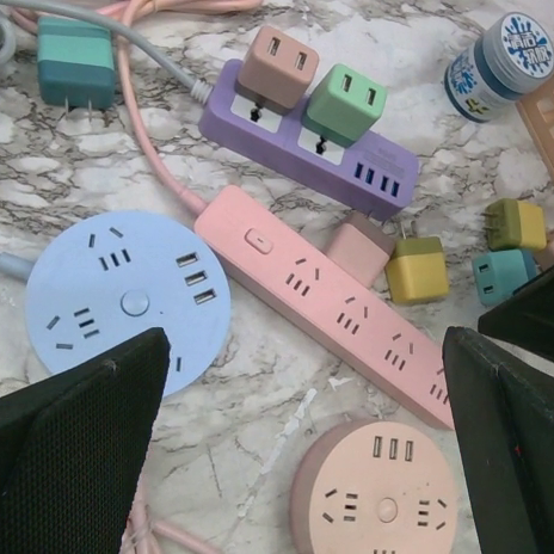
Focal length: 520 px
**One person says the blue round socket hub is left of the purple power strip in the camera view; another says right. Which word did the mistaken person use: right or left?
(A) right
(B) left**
A

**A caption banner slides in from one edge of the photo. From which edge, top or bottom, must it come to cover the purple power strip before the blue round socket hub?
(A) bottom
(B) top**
B

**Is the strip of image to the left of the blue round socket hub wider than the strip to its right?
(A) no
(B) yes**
A

